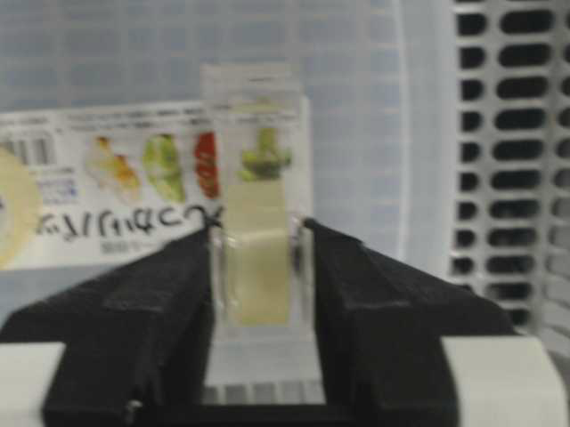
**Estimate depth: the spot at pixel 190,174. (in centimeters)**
~18.6 cm

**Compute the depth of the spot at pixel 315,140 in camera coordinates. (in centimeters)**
~26.4 cm

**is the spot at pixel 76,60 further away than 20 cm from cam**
yes

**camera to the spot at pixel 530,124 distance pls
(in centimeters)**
~26.8 cm

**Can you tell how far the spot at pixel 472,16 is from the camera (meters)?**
~0.253 m

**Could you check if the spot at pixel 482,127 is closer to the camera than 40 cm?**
yes

